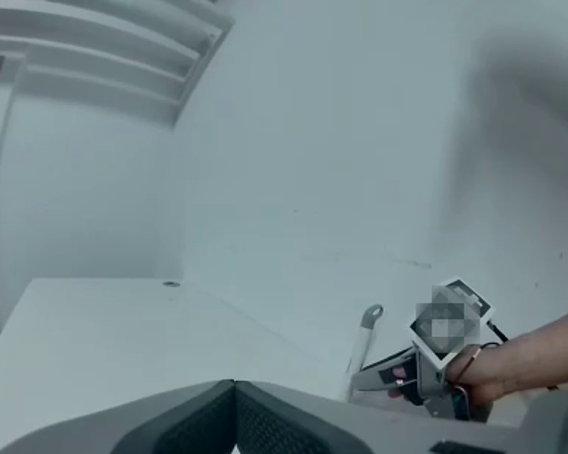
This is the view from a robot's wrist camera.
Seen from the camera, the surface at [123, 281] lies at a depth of 0.672m.
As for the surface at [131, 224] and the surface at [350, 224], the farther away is the surface at [131, 224].
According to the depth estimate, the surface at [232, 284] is 0.678m from the camera.
